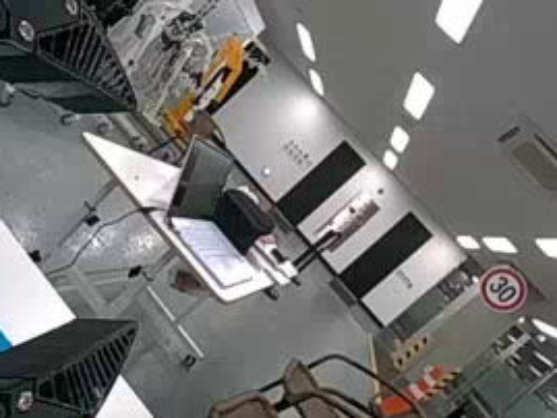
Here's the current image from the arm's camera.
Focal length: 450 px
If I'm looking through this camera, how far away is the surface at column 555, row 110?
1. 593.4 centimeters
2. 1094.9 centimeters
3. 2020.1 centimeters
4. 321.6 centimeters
4.
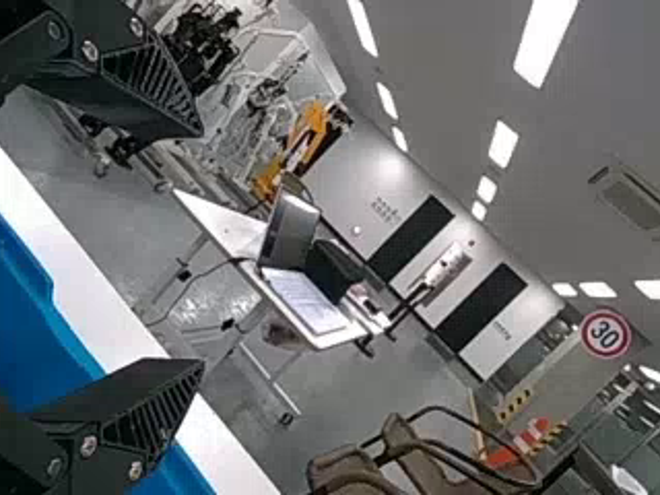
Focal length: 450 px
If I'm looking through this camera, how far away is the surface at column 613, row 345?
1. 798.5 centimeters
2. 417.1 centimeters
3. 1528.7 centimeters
2.
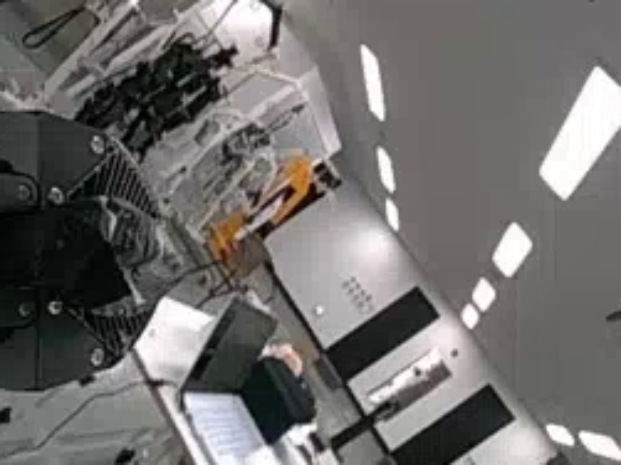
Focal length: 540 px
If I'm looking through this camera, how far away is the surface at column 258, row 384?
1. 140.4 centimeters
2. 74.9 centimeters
1.
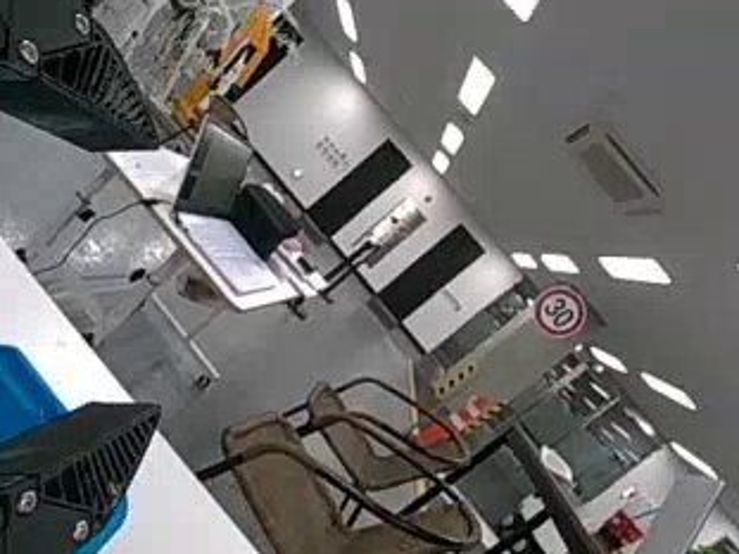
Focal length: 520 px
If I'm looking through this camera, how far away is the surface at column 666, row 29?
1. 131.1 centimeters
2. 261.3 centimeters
2.
